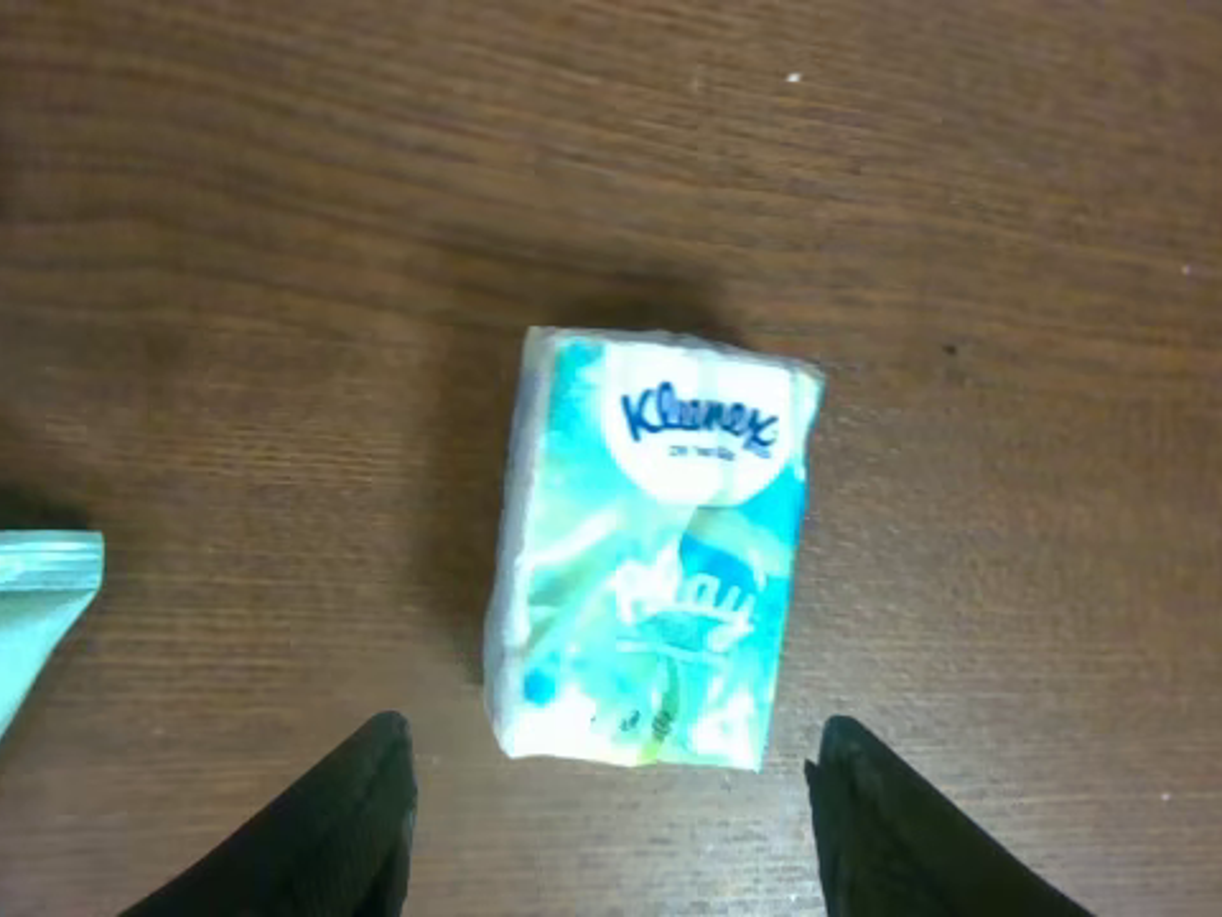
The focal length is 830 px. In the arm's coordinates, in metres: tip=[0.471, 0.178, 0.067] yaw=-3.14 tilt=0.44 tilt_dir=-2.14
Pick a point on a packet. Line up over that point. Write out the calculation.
Packet: pixel (663, 419)
Where the gripper would land: (550, 661)
Gap right in the picture ≈ 0.018 m
Gap up in the picture ≈ 0.038 m
Picture right, in the arm's axes = (cos(yaw), sin(yaw)) = (cos(-3.14), sin(-3.14)) = (-1.000, -0.002)
Picture up, in the arm's axes = (-sin(yaw), cos(yaw)) = (0.002, -1.000)
Move = gap right × picture right + gap up × picture up = 0.018 × (-1.000, -0.002) + 0.038 × (0.002, -1.000) = (-0.018, -0.038) m
Target = tip + move = (0.471, 0.178) + (-0.018, -0.038) = (0.453, 0.140) m
Length of the move = √((-0.018)² + (-0.038)²) = 0.042 m
Already lined up (within 0.02 m)? 0.042 ≥ 0.02, so no
